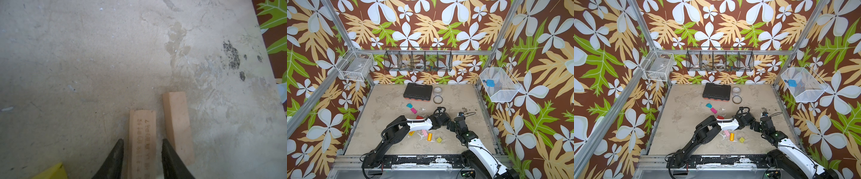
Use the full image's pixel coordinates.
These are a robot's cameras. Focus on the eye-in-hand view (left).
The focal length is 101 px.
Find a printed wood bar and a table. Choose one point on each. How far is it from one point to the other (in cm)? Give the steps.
Printed wood bar: at (143, 124), depth ~ 9.7 cm
Table: at (78, 62), depth ~ 10.0 cm
Difference across the image ~ 8.6 cm
Depth difference = 10.0 - 9.7 = 0.3 cm
Distance = sqrt(difference across the image**2 + depth difference**2) = sqrt(8.6**2 + 0.3**2) = 8.6 cm
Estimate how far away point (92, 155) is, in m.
0.091
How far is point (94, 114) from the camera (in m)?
0.098
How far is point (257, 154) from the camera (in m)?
0.175
